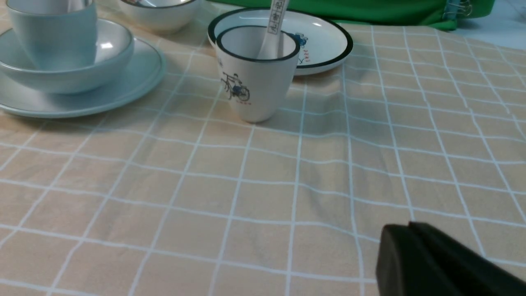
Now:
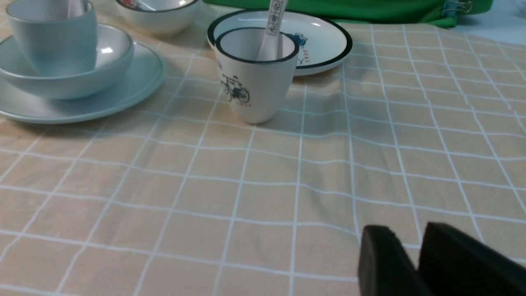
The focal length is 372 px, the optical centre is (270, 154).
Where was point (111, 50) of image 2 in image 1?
[111, 45]
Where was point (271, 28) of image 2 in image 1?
[272, 27]
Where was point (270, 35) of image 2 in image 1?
[271, 33]
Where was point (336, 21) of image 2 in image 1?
[337, 21]
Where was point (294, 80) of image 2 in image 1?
[294, 80]
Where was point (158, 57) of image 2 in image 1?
[158, 53]
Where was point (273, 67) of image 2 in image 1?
[273, 65]
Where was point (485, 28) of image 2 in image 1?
[485, 32]
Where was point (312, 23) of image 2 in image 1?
[313, 23]
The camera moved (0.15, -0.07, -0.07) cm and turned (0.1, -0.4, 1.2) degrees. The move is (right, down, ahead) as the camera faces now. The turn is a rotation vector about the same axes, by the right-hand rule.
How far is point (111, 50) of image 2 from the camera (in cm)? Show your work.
Same point in image 1: (111, 45)
Lens distortion: small
Corrected for the turn = (111, 45) rotated by (-0.1, 0.4, -1.2) degrees = (112, 49)
Parallax in x = 112 − 111 = 1 px, too small to triangulate
Depth ≈ 41.2 cm
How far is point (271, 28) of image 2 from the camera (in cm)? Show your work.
Same point in image 1: (272, 27)
Lens distortion: small
Corrected for the turn = (272, 27) rotated by (-0.1, 0.4, -1.2) degrees = (272, 28)
Parallax in x = 272 − 271 = 1 px, too small to triangulate
Depth ≈ 36.4 cm
